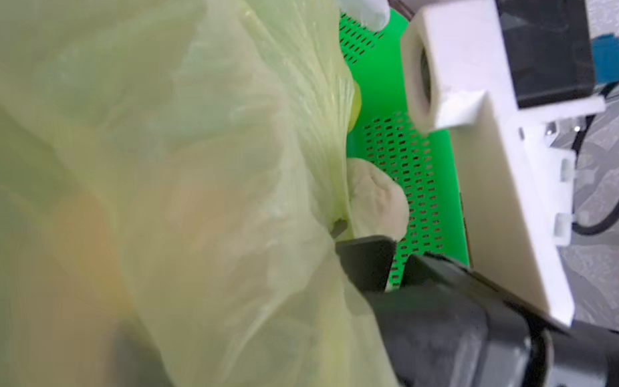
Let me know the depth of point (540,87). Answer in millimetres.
121 mm
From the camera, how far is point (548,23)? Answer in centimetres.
12.1 cm
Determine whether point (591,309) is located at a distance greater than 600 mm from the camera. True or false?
true
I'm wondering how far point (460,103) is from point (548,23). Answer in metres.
0.030 m
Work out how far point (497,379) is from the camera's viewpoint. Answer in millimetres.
92 mm
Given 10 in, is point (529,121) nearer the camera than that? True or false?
true
